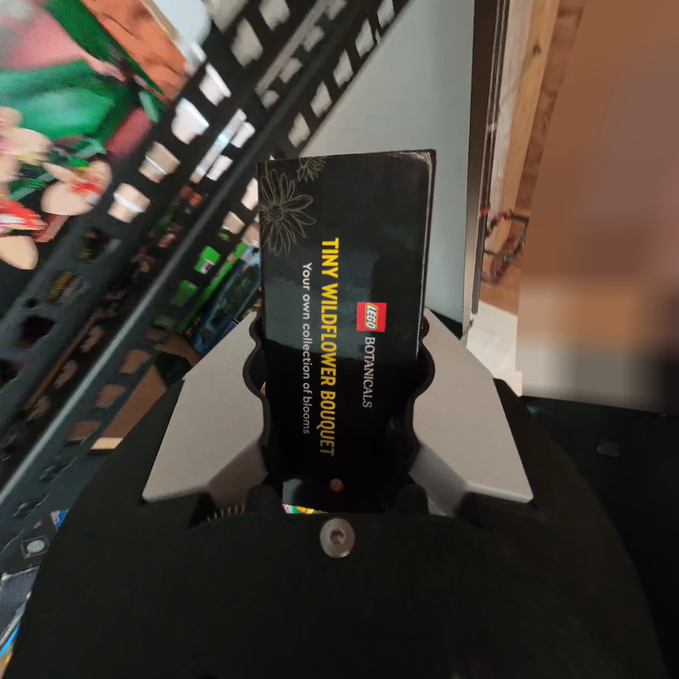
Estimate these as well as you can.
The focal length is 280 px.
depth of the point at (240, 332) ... 11.2cm
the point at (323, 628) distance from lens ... 4.0cm
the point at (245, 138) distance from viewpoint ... 20.2cm
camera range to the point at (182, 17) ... 18.5cm
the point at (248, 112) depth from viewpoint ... 19.7cm
